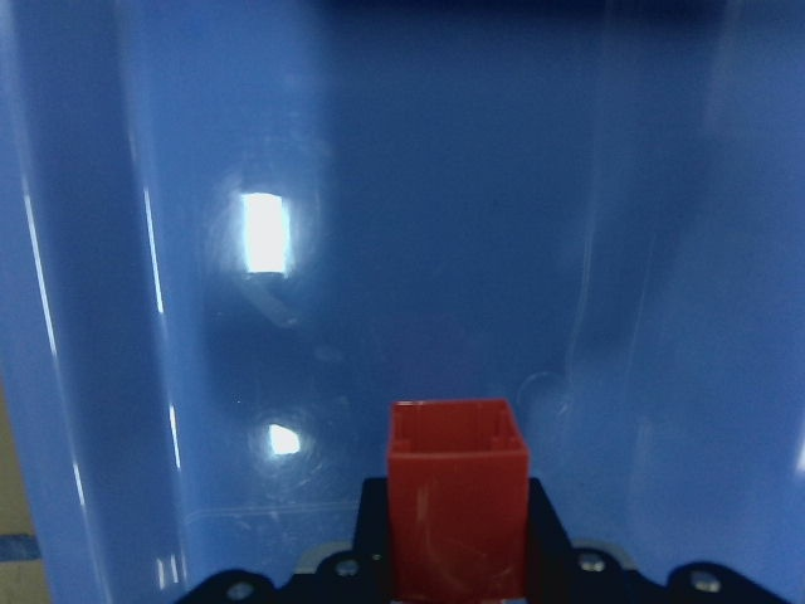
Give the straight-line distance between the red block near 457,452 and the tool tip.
Around 28mm to the red block near 457,452.
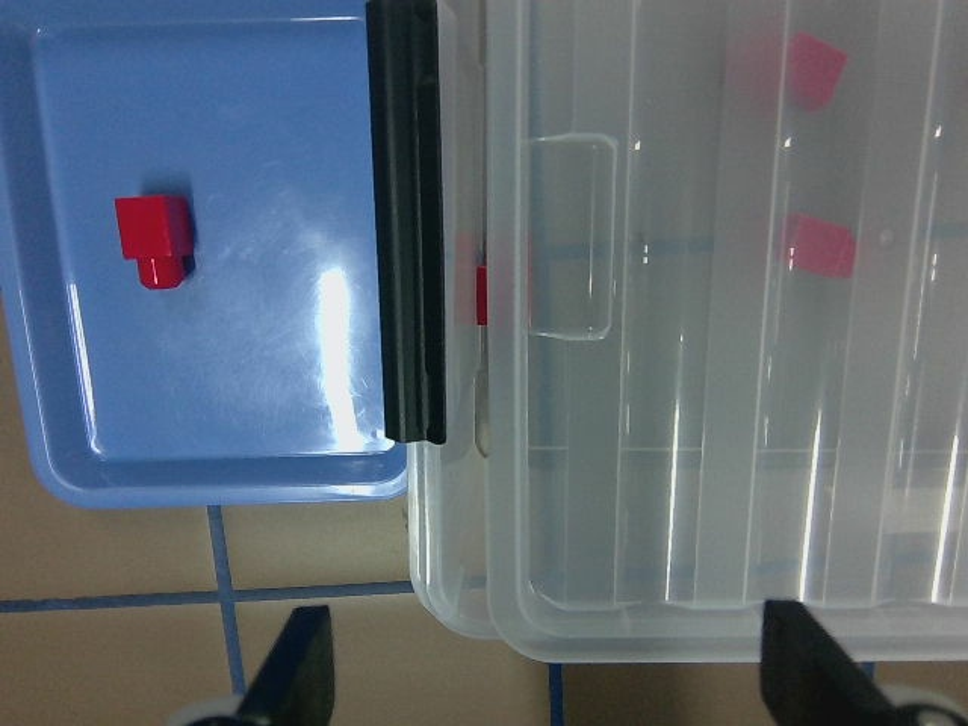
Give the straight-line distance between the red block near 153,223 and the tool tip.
Around 377mm to the red block near 153,223.
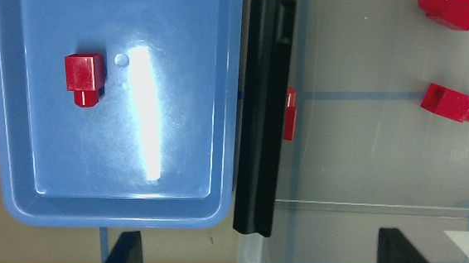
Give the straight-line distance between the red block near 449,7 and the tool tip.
Around 361mm to the red block near 449,7.
